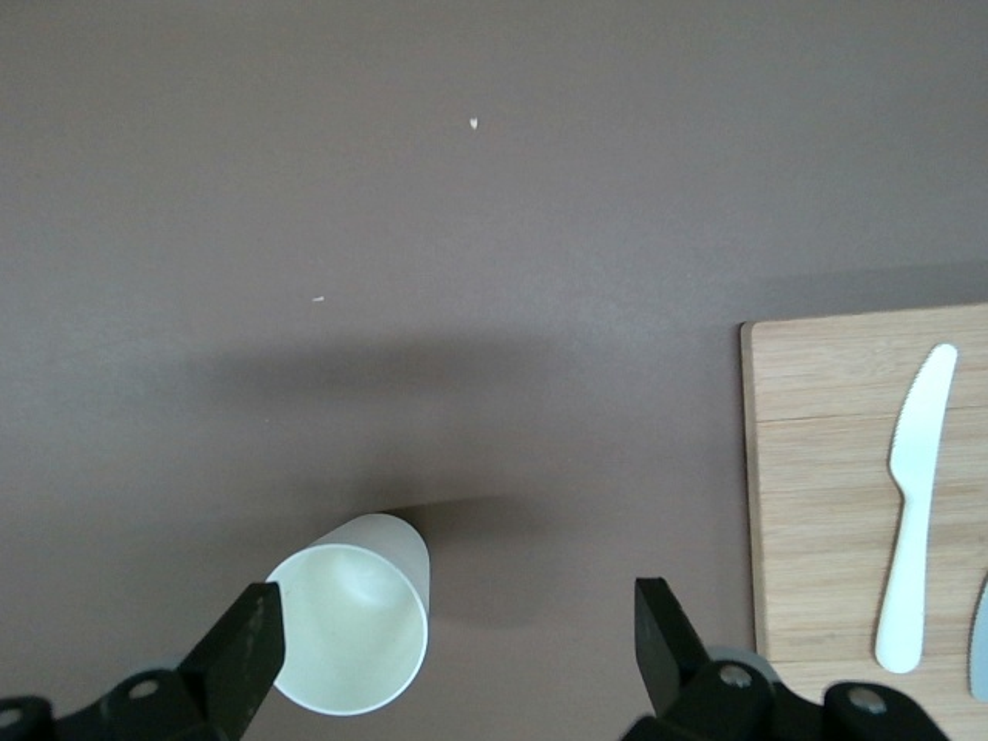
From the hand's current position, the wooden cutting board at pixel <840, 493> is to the right.
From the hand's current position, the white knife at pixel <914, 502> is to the right.
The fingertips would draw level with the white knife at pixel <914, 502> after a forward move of 0.137 metres.
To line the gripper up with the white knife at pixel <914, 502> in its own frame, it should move 0.227 metres to the right and 0.023 metres down.
